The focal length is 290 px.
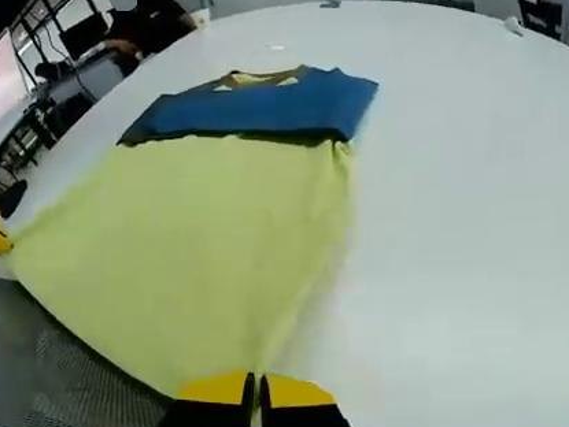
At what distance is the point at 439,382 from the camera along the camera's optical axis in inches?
5.19

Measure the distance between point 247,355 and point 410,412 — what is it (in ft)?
0.35

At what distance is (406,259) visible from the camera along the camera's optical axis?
0.19 metres

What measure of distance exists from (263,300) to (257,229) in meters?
0.06

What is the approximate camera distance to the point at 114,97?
61.5 cm

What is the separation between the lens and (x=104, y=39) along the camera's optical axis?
5.251 ft

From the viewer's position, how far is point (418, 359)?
14.5cm

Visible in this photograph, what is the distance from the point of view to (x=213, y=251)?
0.711 feet

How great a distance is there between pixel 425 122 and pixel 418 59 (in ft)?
0.68

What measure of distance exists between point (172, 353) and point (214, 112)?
303 millimetres

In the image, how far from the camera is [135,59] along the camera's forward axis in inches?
68.84

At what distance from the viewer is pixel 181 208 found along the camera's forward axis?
25.8 cm

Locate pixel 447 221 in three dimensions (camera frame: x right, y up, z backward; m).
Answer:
(0.128, -0.003, -0.202)

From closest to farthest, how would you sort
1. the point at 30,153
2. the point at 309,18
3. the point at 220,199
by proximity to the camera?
the point at 220,199 → the point at 309,18 → the point at 30,153

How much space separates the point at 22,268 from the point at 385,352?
0.41 meters

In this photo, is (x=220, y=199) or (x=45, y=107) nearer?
(x=220, y=199)

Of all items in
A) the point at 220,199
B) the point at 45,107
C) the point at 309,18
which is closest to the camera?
the point at 220,199

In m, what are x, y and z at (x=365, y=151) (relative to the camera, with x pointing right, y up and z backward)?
(0.078, 0.061, -0.269)

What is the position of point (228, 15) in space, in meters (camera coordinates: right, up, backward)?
(-0.446, 1.858, -2.203)

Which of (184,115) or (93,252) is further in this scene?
(184,115)

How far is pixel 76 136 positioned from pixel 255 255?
1.934 ft

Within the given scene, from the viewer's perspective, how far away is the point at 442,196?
21.7cm
